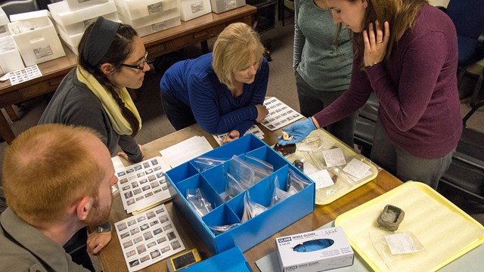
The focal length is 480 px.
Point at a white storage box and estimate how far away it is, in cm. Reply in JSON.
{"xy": [85, 23], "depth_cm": 298.8}
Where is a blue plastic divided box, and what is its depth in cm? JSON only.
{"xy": [237, 202], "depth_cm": 158.4}
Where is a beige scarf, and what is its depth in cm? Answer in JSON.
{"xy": [110, 102], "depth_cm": 185.8}
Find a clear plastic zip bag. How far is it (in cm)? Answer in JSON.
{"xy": [198, 201], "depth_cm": 167.3}
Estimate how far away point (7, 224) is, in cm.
133.9
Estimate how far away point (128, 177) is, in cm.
188.8
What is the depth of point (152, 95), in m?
3.94
